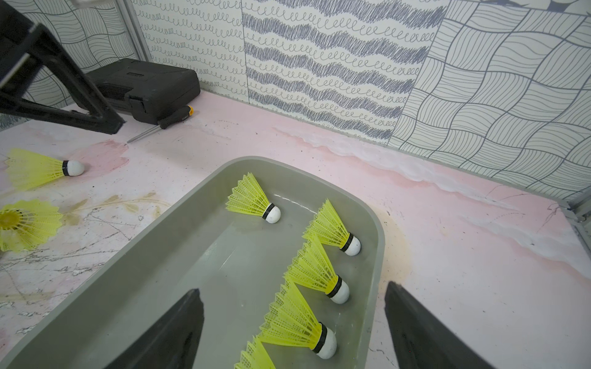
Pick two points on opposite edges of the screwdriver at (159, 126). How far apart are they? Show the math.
True size ≈ 14.8 cm
Edges: (133, 141), (192, 108)
Size in pixels = √((192 − 133)² + (141 − 108)²) = 68 px
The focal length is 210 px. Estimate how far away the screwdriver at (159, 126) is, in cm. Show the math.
Distance from the camera = focal length × true size / size in pixels = 210 × 14.8 / 68 = 45.7 cm
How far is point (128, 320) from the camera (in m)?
0.23
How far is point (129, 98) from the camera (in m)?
0.46
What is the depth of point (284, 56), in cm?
50.6
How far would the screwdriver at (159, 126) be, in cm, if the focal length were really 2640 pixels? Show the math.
Distance from the camera = focal length × true size / size in pixels = 2640 × 14.8 / 68 = 574.6 cm
